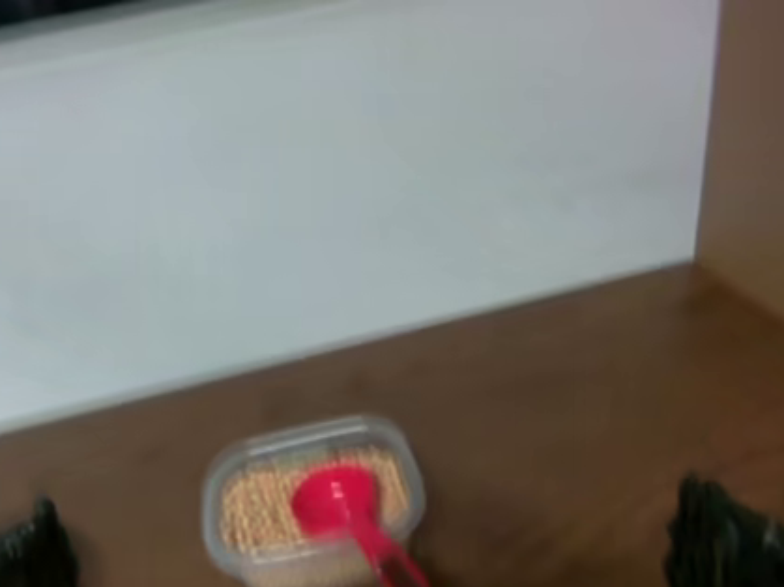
[request] How far forward, along the gripper's axis, is the red plastic scoop from the tips of the jaws? Measure in millimetres.
[reply] 288 mm
[request] Does the red plastic scoop lie on the left-hand or right-hand side of the gripper?
[reply] Left
